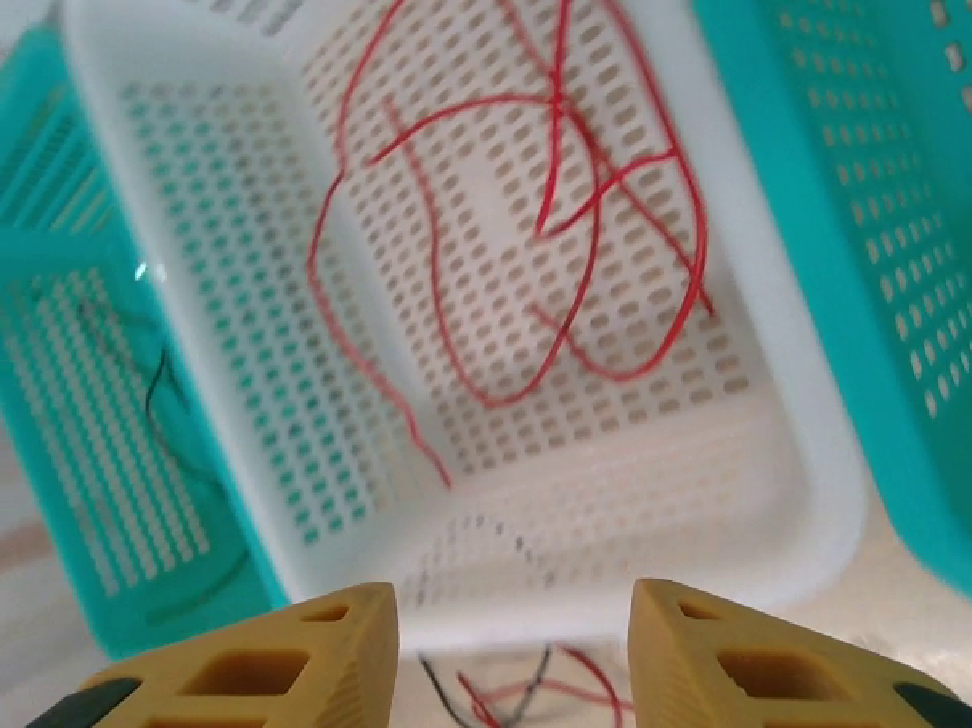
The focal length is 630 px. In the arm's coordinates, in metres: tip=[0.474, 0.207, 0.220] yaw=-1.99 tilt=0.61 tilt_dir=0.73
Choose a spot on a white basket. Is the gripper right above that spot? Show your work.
White basket: at (712, 474)
Spot straight below the gripper: (784, 370)
Error right in the image ~ -0.015 m
Error up in the image ~ -0.034 m
Image right, in the arm's axes = (cos(yaw), sin(yaw)) = (cos(-1.99), sin(-1.99)) = (-0.407, -0.913)
Image up, in the arm's axes = (-sin(yaw), cos(yaw)) = (0.913, -0.407)
Move = error right * image right + error up * image up = -0.015 * (-0.407, -0.913) + (-0.034) * (0.913, -0.407) = (-0.025, 0.028) m
Target = tip + move = (0.474, 0.207) + (-0.025, 0.028) = (0.449, 0.235) m
Distance to move = sqrt((-0.025)**2 + 0.028**2) = 0.038 m
Lined up (within 0.02 m)? 0.038 >= 0.02, so no
